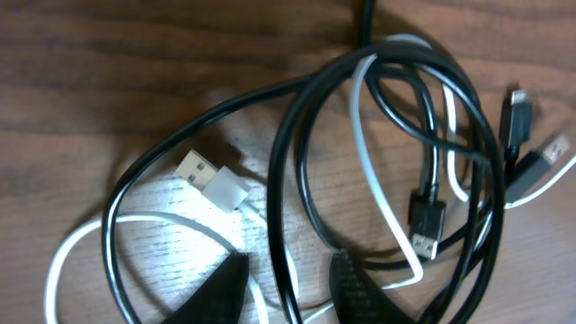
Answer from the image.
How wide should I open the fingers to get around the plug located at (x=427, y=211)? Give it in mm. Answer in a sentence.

I'd say 15 mm.

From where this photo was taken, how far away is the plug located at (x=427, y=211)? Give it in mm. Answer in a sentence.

I'd say 148 mm.

